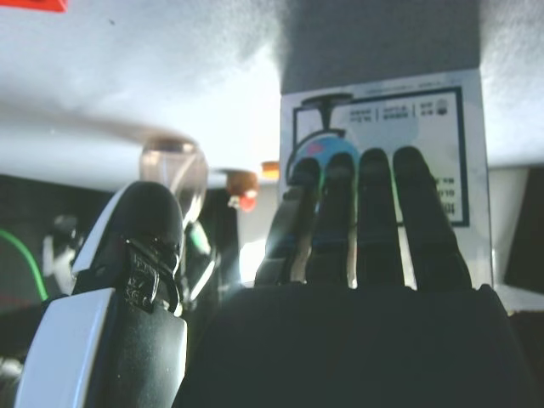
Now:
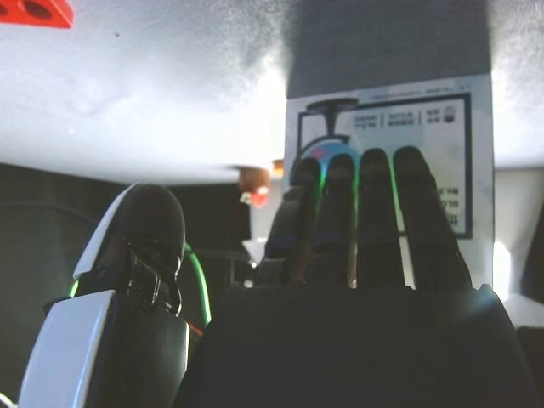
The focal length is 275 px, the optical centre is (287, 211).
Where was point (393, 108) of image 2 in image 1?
[387, 102]
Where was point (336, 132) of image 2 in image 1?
[331, 126]
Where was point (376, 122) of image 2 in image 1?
[372, 116]
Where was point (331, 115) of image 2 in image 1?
[327, 109]
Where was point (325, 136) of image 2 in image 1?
[320, 130]
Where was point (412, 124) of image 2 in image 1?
[406, 117]
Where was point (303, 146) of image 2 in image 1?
[298, 141]
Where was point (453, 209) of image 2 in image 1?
[450, 198]
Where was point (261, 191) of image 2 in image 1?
[249, 195]
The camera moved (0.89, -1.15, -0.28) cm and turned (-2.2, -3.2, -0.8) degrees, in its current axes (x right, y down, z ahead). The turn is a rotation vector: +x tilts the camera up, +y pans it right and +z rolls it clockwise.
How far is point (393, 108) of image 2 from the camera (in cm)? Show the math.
Match in image 1: (387, 102)
Lens distortion: small
With the camera's turn undone = (387, 102) rotated by (2.2, 3.2, 0.8) degrees = (408, 89)
Parallax in y = 89 − 108 = -19 px
Pixels from centre = 89 − 211 = -122 px
Depth = (focal length × move down − pixels from centre × move ahead) ÷ parallax = (275 × (-1.15) − (-122) × (-0.28)) ÷ (-19) = (-316.25 − 34.16) ÷ (-19) = -350.41 ÷ (-19) = 18.4 cm
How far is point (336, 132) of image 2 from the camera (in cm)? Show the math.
Match in image 1: (331, 126)
Lens distortion: small
With the camera's turn undone = (331, 126) rotated by (2.2, 3.2, 0.8) degrees = (349, 114)
Parallax in y = 114 − 132 = -18 px
Pixels from centre = 114 − 211 = -97 px
Depth = (focal length × move down − pixels from centre × move ahead) ÷ parallax = (275 × (-1.15) − (-97) × (-0.28)) ÷ (-18) = (-316.25 − 27.16) ÷ (-18) = -343.41 ÷ (-18) = 19.1 cm
